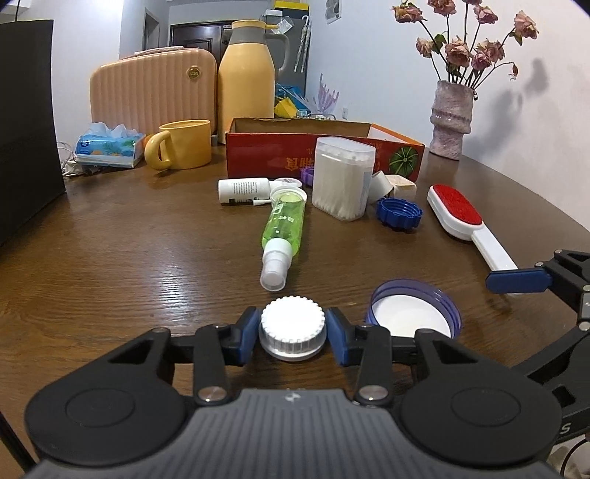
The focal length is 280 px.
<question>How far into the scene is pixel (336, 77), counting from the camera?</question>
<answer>Approximately 195.1cm</answer>
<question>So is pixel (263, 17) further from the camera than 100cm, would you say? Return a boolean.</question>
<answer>True</answer>
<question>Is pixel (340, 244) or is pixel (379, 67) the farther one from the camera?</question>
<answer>Pixel (379, 67)</answer>
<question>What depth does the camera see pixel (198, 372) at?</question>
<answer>Approximately 6.8cm</answer>
